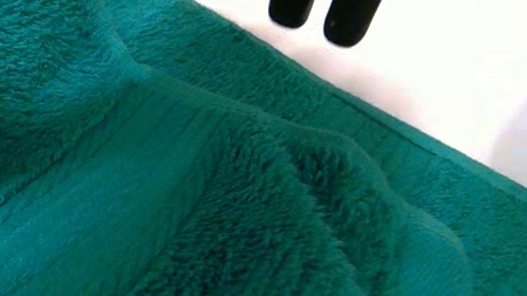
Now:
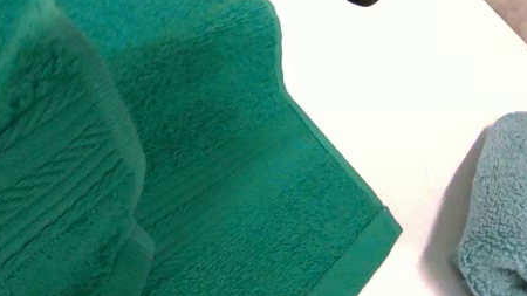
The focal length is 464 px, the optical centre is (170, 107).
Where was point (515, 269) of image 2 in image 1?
out of view
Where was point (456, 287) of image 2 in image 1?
out of view
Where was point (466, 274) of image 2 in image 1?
out of view
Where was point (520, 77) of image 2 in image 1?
out of view
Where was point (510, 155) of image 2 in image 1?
out of view
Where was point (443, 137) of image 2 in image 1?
out of view
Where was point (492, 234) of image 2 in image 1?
out of view
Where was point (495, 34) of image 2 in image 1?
out of view
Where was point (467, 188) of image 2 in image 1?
out of view
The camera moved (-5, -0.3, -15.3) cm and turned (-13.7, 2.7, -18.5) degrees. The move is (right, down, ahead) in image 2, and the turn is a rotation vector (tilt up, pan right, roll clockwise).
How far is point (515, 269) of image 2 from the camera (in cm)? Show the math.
Match in image 1: out of view, so can't triangulate
Depth by eye ≈ 21.6 cm
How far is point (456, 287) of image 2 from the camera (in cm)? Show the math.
Match in image 1: out of view, so can't triangulate
Depth by eye ≈ 26.9 cm
